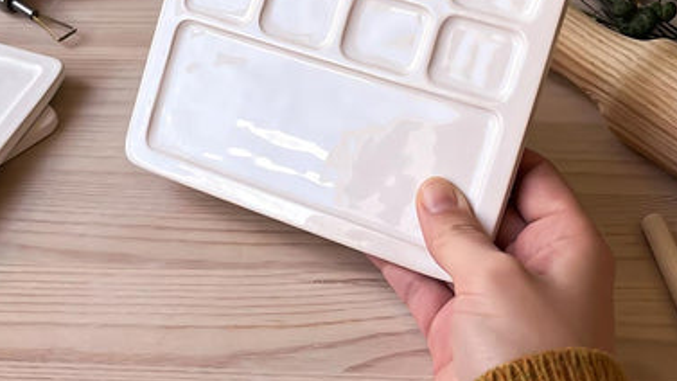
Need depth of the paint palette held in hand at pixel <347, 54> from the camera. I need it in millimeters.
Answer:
About 616mm
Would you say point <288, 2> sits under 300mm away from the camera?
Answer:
No
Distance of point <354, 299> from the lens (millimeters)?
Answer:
About 600mm
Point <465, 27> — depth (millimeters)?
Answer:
About 600mm
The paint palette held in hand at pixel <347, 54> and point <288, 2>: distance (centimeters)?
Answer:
About 3.7cm
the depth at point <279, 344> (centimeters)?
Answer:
About 58.3cm
